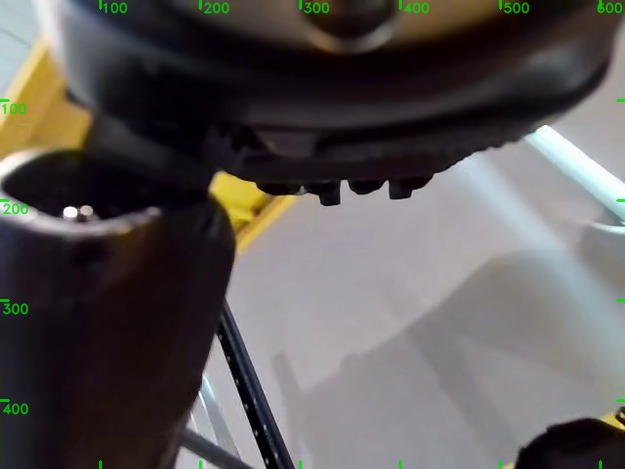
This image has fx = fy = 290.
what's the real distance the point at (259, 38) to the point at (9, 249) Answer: 42 millimetres
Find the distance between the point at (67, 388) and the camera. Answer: 41 millimetres
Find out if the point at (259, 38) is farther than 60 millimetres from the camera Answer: No
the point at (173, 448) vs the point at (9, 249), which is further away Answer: The point at (173, 448)
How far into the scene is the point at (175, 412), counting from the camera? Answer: 62 millimetres
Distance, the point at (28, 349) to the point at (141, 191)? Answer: 27 millimetres
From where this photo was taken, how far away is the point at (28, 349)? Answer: 38 millimetres
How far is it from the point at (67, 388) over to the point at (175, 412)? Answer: 26 millimetres
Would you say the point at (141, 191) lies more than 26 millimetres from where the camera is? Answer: Yes
